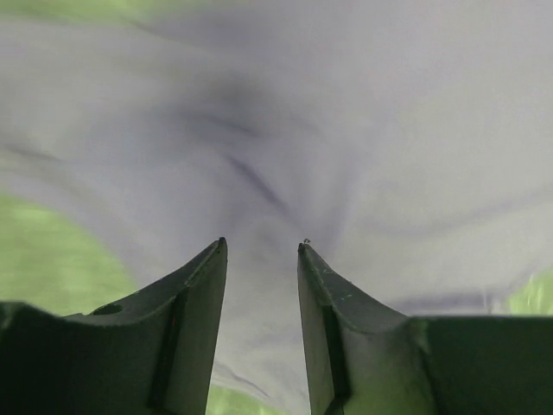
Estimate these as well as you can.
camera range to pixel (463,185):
11 inches.
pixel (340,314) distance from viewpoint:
3 inches.
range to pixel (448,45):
9 inches.
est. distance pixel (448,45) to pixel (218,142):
7 inches.
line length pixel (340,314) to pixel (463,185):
10 inches.
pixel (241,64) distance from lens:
8 inches.
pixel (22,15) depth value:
7 inches.
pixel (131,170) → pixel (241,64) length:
4 inches.
